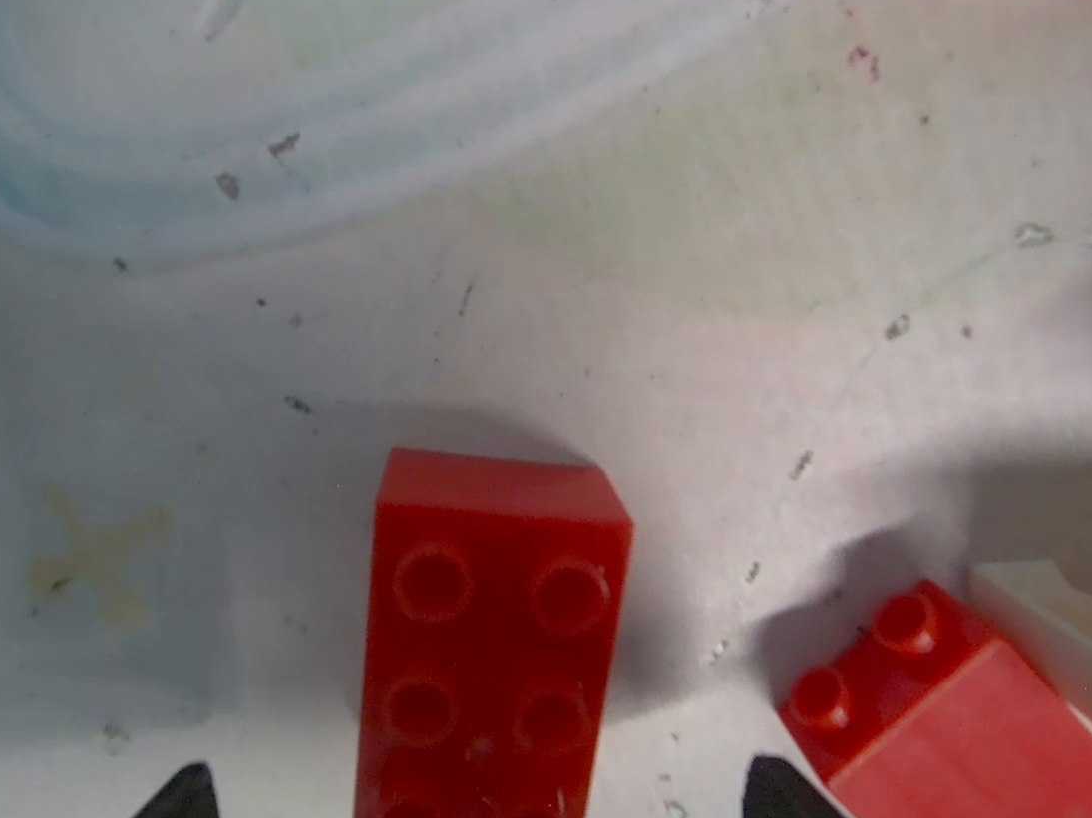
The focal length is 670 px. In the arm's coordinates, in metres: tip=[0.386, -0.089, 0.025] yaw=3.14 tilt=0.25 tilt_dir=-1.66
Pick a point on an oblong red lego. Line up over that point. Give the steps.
Oblong red lego: pixel (495, 641)
Where the gripper would land: (472, 793)
Error right in the picture ≈ 0.002 m
Error up in the picture ≈ 0.024 m
Picture right, in the arm's axes = (cos(yaw), sin(yaw)) = (cos(3.14), sin(3.14)) = (-1.000, 0.002)
Picture up, in the arm's axes = (-sin(yaw), cos(yaw)) = (-0.002, -1.000)
Move = error right * picture right + error up * picture up = 0.002 * (-1.000, 0.002) + 0.024 * (-0.002, -1.000) = (-0.002, -0.024) m
Target = tip + move = (0.386, -0.089) + (-0.002, -0.024) = (0.384, -0.113) m
Length of the move = sqrt((-0.002)^2 + (-0.024)^2) = 0.024 m
Lined up already (within 0.02 m)? 0.024 >= 0.02, so no
